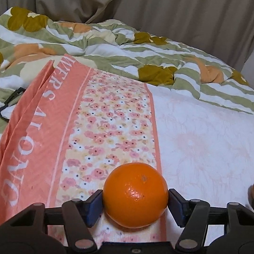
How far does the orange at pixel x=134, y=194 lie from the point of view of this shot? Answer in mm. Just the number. 126
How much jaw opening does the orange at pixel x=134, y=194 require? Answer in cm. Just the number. 5.2
